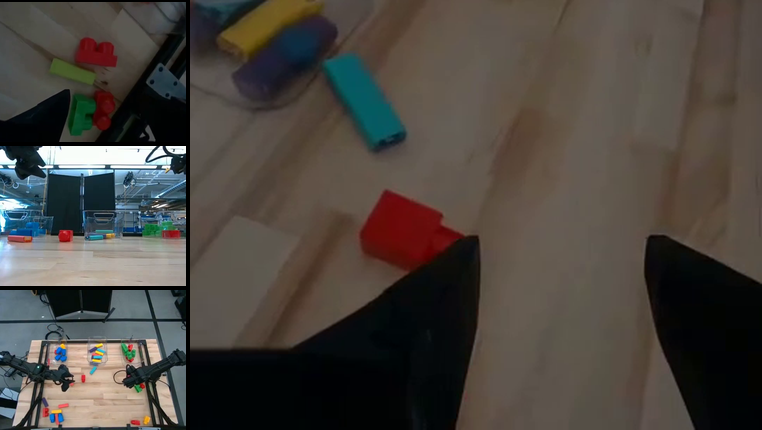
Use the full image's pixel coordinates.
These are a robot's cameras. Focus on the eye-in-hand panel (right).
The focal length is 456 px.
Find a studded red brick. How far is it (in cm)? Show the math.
Location: (401, 228)
Edges: (397, 267), (424, 205)
Apparent size = sqrt((424 - 397)**2 + (267 - 205)**2) = 68 px
True size ~ 4.0 cm
Depth = focal length * true size / apparent size = 456 * 4.0 / 68 = 26.8 cm
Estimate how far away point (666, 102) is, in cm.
40.8
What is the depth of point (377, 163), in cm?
30.9
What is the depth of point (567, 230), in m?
0.323
